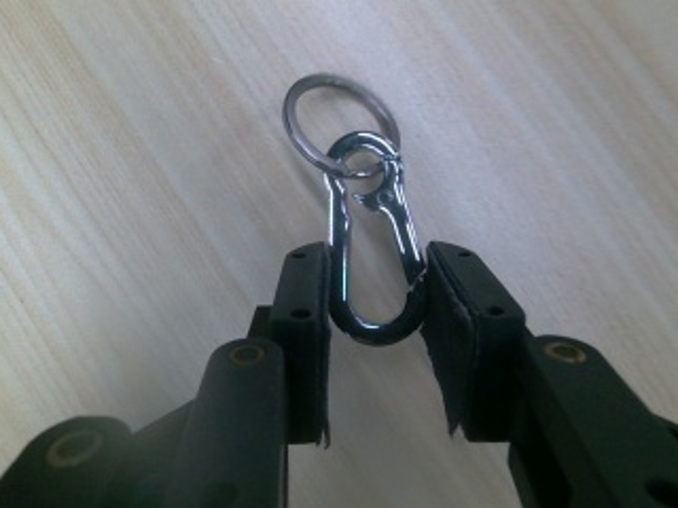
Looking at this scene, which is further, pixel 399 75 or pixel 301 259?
pixel 399 75

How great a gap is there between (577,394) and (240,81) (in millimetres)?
106

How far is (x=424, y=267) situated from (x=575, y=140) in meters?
0.057

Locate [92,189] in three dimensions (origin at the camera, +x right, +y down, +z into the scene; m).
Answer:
(-0.068, -0.018, 0.126)

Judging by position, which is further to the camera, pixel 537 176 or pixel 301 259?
pixel 537 176

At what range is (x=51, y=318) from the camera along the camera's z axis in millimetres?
130

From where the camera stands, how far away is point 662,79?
11.7 centimetres

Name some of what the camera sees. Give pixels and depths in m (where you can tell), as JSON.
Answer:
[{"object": "round key ring", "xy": [342, 115]}, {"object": "small metal carabiner clip", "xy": [373, 255], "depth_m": 0.103}]

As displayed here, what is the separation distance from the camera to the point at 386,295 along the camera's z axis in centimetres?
10.6

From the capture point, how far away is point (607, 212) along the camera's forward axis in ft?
0.396

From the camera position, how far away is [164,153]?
0.125m

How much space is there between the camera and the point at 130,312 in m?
0.129

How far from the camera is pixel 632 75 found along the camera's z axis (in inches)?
4.62

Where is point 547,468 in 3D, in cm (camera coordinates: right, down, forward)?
(3.0, 3.1, 6.6)

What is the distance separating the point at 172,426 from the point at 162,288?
69mm

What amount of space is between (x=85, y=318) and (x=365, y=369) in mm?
80

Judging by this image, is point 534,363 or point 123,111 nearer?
point 534,363

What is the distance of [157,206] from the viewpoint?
12.6 cm
